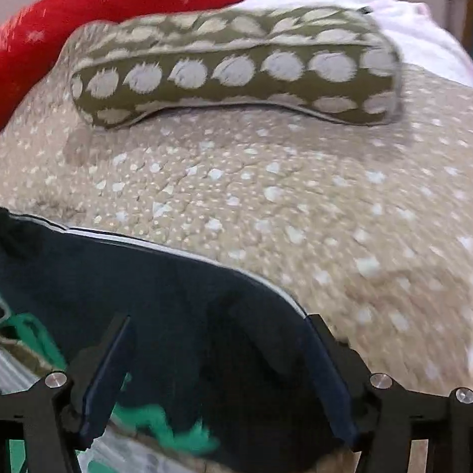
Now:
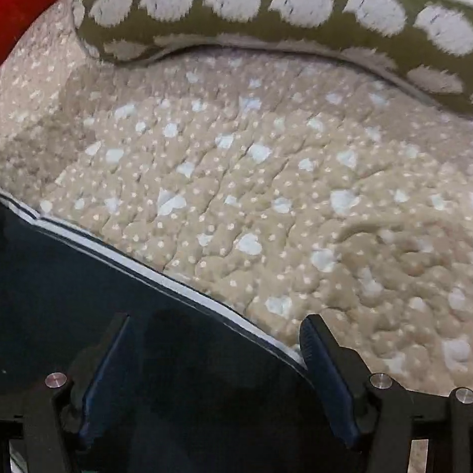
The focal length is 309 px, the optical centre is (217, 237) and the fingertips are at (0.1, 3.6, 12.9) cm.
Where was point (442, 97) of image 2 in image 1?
[343, 115]
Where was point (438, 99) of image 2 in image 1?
[341, 118]
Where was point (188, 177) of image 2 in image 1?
[170, 194]
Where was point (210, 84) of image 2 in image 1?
[178, 134]
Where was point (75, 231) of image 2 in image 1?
[98, 232]
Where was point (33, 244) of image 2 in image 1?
[68, 245]
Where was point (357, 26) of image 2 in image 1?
[271, 79]
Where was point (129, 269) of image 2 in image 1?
[143, 247]
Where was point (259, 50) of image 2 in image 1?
[210, 107]
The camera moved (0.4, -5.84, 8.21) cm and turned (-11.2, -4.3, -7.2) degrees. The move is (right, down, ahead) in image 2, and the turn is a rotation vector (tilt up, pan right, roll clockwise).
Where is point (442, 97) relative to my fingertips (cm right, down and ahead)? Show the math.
Same point in image 1: (343, 115)
Lens distortion: too large to triangulate
Depth ≈ 16.5 cm
Right of the camera ≈ 16.5 cm
Down from the camera ≈ -10.3 cm
From the fingertips = (right, down, depth) − fingertips = (16.5, -10.3, 16.5) − (0.1, 3.6, 12.9) = (16.4, -13.9, 3.6) cm
Between the fingers? no
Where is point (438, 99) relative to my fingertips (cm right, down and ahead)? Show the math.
Same point in image 1: (341, 118)
Lens distortion: too large to triangulate
Depth ≈ 17.0 cm
Right of the camera ≈ 16.5 cm
Down from the camera ≈ -10.3 cm
From the fingertips = (right, down, depth) − fingertips = (16.5, -10.3, 17.0) − (0.1, 3.6, 12.9) = (16.4, -13.9, 4.1) cm
Between the fingers? no
